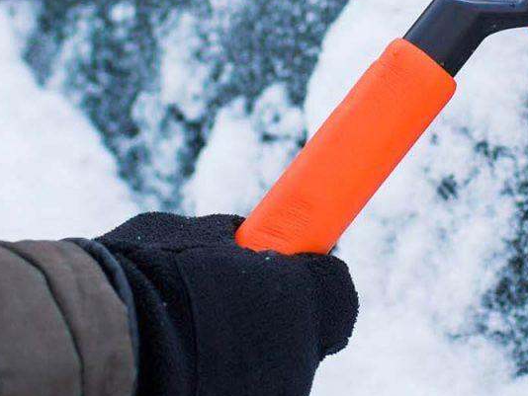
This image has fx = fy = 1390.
What's the distance to the black glove from the camera position?
Around 19.5 inches

How far away does the orange rubber grip sit from the point where this was shot?
Around 20.8 inches

What's the depth of point column 361, row 128 in this frame?
Around 20.8 inches

Please give distance of the black glove near column 216, row 360 from the orange rubber grip near column 350, row 154.
Around 3.6 inches

Could you estimate how far point column 92, row 210 is from the camera?
Around 28.2 inches

depth of point column 339, row 49
Around 25.7 inches

Please verify whether the lens is less than 40 inches from point column 324, row 52.
Yes

